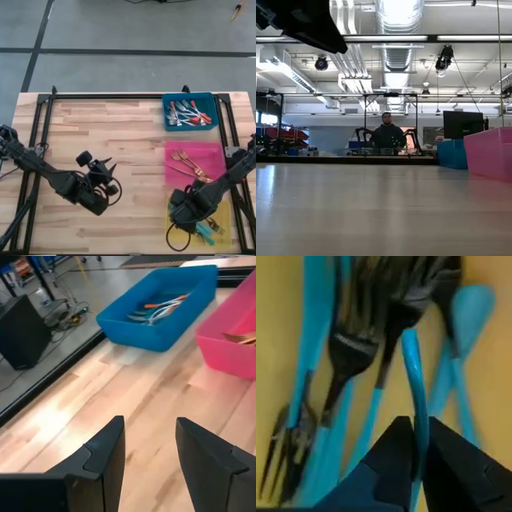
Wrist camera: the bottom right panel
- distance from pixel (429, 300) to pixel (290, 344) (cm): 7.3
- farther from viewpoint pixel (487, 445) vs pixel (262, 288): pixel (487, 445)
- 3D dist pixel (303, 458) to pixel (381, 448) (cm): 13.3
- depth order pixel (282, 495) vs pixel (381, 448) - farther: pixel (282, 495)
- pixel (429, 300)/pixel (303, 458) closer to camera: pixel (429, 300)
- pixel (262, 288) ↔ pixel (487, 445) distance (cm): 14.8
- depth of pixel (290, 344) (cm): 18.0
